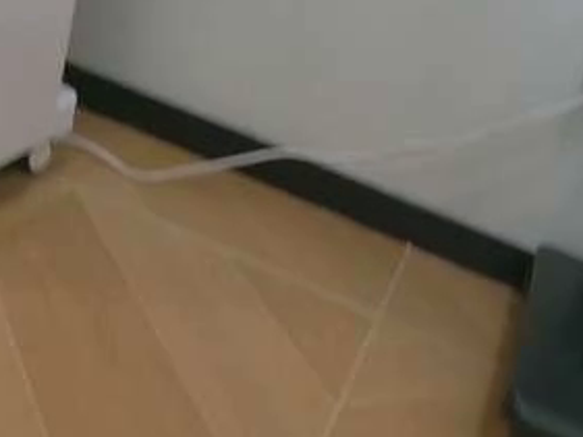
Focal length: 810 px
Prompt: does the surface at 160,371 sit closer to the lens than the surface at 121,52 does
Response: Yes

Prompt: does the surface at 274,419 sit closer to the lens than the surface at 156,40 does
Response: Yes

Prompt: Distance of the surface at 469,32 from the lens? Roughly is fine.
Response: 1.02 m

Prompt: Say the depth of the surface at 250,17. Roughly is fine.
Response: 1.09 m

Prompt: What's the camera's distance to the surface at 525,11? Roughly is fine.
Response: 0.99 m

Prompt: What's the distance between the surface at 121,52 and the surface at 525,11? Roughly is fine.
Response: 0.54 m

Prompt: How far do you reckon the surface at 160,371 is from the surface at 274,419? Roughly is fine.
Response: 0.11 m

